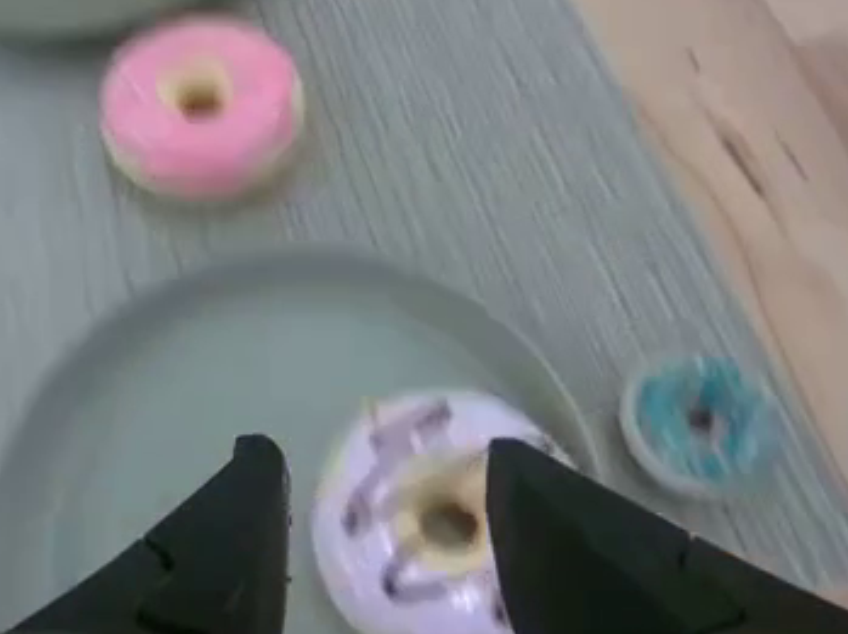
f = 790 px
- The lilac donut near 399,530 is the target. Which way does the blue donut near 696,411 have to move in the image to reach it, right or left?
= left
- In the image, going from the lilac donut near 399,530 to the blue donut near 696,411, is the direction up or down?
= up
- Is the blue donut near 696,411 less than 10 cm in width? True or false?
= True
